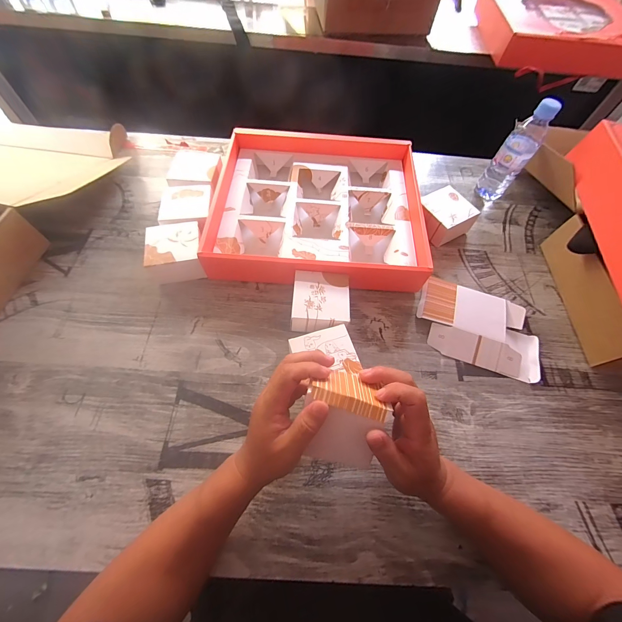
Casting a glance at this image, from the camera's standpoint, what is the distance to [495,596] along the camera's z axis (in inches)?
12.90

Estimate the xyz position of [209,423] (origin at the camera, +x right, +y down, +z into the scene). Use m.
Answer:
(-0.141, 0.157, 0.398)

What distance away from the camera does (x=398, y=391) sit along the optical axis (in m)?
0.284

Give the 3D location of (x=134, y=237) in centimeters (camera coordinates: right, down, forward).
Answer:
(-33.6, -14.1, 54.4)

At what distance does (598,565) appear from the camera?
11.13 inches

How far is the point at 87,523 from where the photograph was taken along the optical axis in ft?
1.122

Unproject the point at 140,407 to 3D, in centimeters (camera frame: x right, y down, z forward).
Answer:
(-24.0, 13.6, 40.3)

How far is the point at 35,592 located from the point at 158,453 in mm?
980

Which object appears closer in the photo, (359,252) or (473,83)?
(359,252)

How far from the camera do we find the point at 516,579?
0.300 m

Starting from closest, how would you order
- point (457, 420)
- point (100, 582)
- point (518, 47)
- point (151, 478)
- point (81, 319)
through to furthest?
point (100, 582), point (151, 478), point (457, 420), point (81, 319), point (518, 47)

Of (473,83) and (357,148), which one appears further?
(473,83)

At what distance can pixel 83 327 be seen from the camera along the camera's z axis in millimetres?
450

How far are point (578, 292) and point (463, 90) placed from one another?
72.7 cm

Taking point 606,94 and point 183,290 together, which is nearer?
point 183,290

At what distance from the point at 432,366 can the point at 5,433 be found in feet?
1.995

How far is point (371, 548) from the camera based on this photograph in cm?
34.4

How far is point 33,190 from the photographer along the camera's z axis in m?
0.500

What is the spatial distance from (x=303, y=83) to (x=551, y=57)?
74.4cm

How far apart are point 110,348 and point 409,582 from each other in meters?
0.504

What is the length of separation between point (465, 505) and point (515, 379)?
0.237m

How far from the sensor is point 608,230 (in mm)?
419

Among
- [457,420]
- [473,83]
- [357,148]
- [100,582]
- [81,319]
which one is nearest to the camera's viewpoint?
[100,582]
